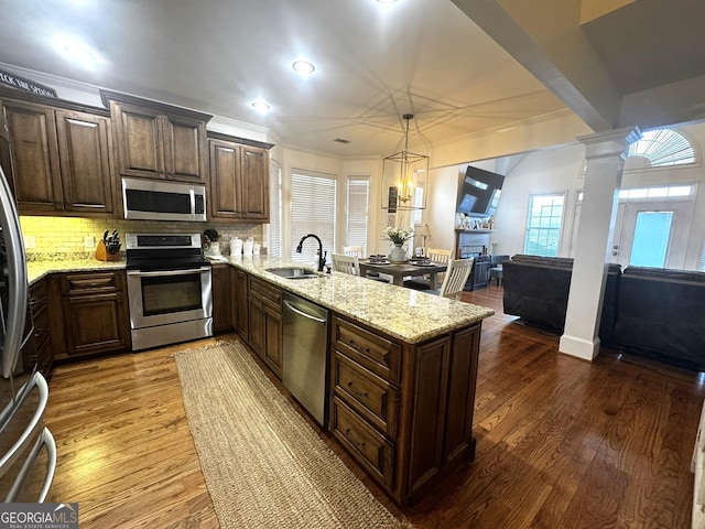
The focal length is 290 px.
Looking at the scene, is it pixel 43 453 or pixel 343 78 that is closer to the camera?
pixel 43 453

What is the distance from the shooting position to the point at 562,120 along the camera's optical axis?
3385mm

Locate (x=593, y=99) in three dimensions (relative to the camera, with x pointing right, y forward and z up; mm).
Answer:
(1837, 2201, 1257)

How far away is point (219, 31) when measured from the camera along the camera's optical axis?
2.08 m

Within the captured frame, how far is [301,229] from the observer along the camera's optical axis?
5.41m

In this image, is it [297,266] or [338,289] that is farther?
[297,266]

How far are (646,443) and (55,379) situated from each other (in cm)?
445

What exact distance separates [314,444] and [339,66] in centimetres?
294

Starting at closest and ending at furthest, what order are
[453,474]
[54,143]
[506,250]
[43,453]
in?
[43,453] < [453,474] < [54,143] < [506,250]

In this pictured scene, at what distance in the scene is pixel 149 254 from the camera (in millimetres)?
3082

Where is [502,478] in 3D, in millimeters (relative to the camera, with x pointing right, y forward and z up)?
(837, 1605, -1193)

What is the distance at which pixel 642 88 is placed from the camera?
2.60 m

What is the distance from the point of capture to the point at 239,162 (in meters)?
3.57

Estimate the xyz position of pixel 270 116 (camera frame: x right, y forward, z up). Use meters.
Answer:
(-1.06, 3.73, 1.92)

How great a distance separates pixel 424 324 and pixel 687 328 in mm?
3300

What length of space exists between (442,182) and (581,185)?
328 cm

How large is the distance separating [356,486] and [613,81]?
3.66 metres

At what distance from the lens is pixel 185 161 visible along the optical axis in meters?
3.15

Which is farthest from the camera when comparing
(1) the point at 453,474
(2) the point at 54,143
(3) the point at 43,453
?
(2) the point at 54,143

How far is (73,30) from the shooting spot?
2.09 meters

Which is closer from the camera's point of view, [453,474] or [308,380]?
[453,474]

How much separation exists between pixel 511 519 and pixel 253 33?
332cm

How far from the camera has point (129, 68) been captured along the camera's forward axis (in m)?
2.63
